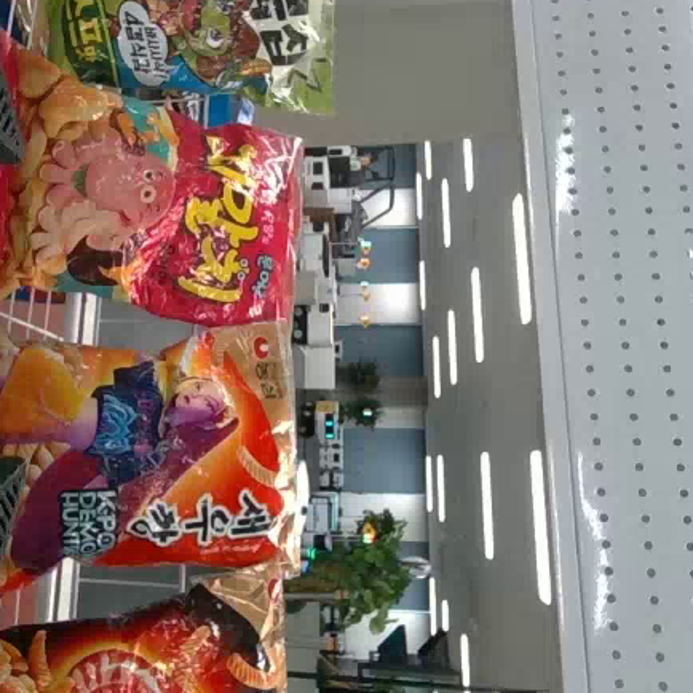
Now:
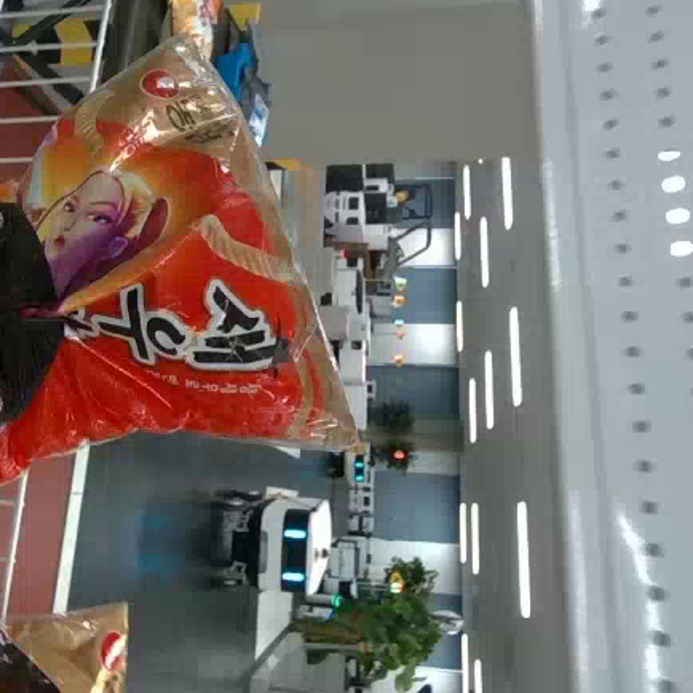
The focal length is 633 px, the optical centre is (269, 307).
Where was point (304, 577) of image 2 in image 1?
hidden
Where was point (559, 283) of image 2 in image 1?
[549, 341]
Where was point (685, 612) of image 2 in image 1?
[626, 548]
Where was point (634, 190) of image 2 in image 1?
[597, 276]
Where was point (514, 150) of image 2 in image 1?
[480, 132]
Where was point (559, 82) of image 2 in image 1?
[547, 195]
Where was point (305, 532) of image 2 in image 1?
hidden
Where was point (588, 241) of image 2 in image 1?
[567, 312]
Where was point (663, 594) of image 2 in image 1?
[609, 544]
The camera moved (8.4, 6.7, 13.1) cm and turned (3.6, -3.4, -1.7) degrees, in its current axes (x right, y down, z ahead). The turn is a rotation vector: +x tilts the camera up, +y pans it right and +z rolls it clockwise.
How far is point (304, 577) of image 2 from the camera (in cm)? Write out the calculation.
Same point in image 1: hidden, so can't triangulate
Depth by eye ≈ 389.8 cm
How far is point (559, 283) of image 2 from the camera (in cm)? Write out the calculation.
Same point in image 1: (549, 341)
Lens distortion: small
Without the rotation = (549, 341) rotated by (-3.6, 3.4, 1.7) degrees = (595, 392)
Disparity in y = 392 − 283 = 109 px
Pixels from centre = 392 − 307 = 85 px
Depth = (focal length × move down − pixels from centre × move ahead) ÷ disparity = (633 × 6.7 − 85 × 13.1) ÷ 109 = (4241.1 − 1113.5) ÷ 109 = 3127.6 ÷ 109 = 28.7 cm
